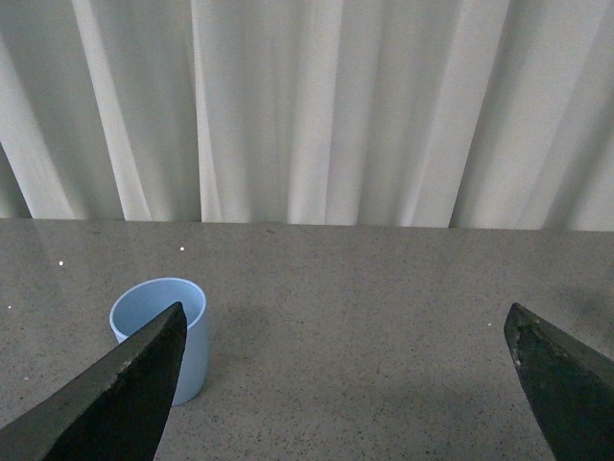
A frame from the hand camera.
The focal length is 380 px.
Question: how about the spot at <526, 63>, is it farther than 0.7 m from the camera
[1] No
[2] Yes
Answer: [1]

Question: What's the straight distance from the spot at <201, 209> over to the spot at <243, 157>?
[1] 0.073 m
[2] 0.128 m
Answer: [2]

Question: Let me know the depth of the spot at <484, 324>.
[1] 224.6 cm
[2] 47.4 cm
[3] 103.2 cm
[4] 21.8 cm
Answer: [2]

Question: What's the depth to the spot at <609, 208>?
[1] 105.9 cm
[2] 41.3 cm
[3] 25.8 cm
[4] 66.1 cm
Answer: [4]

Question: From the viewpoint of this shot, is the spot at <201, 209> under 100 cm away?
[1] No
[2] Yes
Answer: [2]

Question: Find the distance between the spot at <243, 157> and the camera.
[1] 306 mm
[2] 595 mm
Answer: [2]

